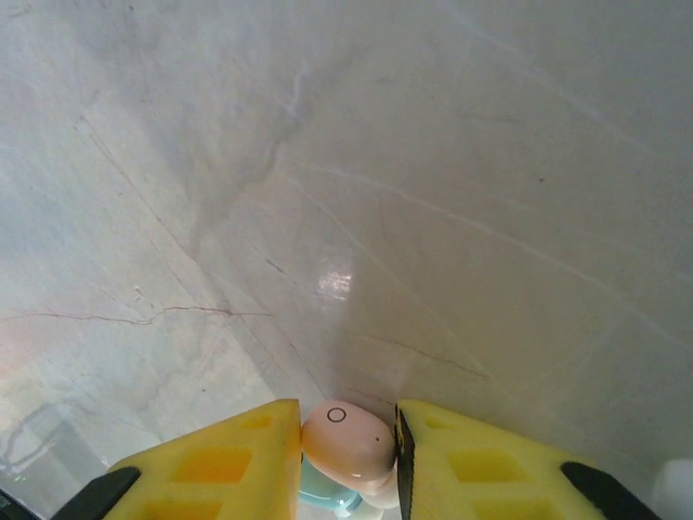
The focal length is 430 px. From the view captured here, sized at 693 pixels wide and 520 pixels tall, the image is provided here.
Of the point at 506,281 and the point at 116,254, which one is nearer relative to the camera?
the point at 506,281

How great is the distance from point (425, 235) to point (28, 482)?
391 mm

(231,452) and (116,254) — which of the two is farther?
(116,254)

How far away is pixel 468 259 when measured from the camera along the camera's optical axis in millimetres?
69

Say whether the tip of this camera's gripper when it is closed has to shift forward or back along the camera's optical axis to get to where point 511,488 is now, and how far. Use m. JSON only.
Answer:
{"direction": "back", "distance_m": 0.035}

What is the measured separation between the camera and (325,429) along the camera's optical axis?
0.090 metres

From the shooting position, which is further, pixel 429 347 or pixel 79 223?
pixel 79 223

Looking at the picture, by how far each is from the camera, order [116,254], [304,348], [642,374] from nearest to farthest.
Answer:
[642,374], [304,348], [116,254]

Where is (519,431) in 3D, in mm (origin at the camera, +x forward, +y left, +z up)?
(79, -33, -32)

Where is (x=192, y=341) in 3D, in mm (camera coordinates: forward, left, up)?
(121, 42, -23)

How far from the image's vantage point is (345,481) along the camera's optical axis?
0.087 m

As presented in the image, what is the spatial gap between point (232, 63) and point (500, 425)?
82 millimetres

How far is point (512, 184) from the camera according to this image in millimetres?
61

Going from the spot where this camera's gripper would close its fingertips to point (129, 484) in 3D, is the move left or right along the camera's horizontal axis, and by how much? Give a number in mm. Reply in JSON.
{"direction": "left", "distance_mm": 31}

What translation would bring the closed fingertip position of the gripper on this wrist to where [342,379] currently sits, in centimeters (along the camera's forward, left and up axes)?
(0.3, 0.1, 0.8)

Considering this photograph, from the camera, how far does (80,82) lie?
9.6 centimetres

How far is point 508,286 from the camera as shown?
0.067 metres

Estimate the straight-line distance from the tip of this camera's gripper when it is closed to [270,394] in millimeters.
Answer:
29

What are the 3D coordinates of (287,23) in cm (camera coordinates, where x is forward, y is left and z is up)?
(6.6, 0.8, 3.7)

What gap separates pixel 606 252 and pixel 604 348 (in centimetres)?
1.6

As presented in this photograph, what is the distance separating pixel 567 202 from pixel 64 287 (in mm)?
155

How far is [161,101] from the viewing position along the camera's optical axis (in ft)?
0.282

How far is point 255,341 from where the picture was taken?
0.106 meters

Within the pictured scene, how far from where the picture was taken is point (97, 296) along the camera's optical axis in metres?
0.136

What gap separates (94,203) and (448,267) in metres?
0.096

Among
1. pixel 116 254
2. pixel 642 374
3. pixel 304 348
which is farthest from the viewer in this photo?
pixel 116 254
